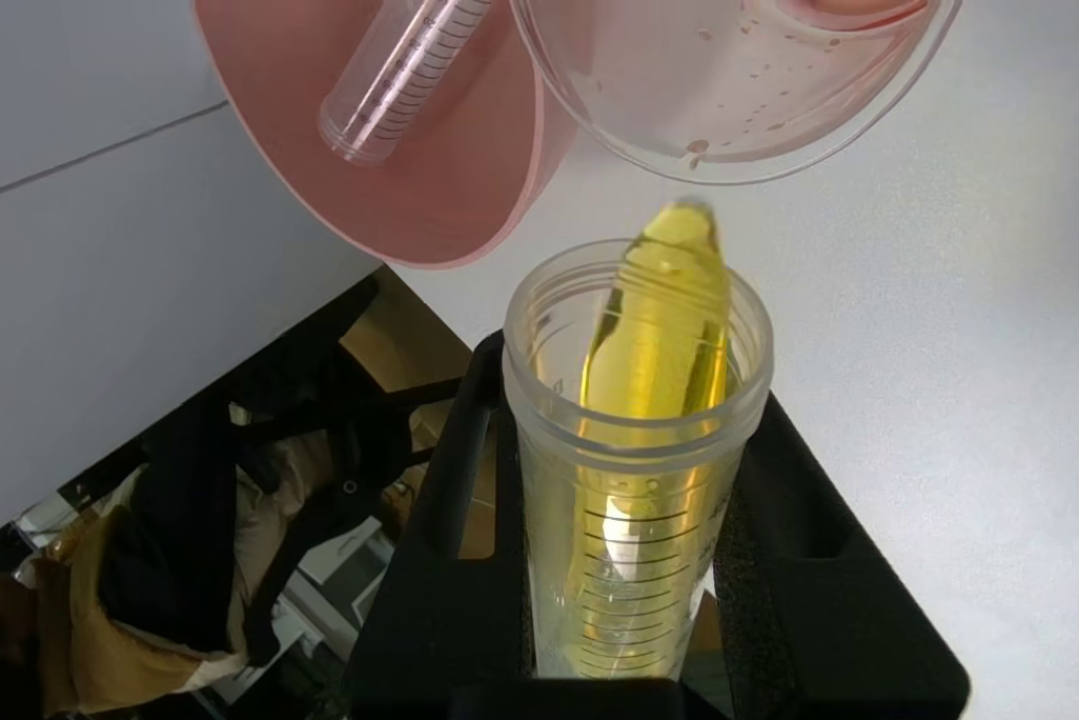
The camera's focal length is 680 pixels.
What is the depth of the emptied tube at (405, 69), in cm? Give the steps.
Physical size ≈ 2.9 cm
Edges: (361, 39), (433, 89)
Size in the image = √((433 - 361)² + (89 - 39)²) = 88 px
Depth = focal length · physical size / size in the image = 680 · 2.9 / 88 = 22.4 cm
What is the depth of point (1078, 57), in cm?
17.1
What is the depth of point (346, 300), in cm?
114.3
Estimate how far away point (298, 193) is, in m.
0.264
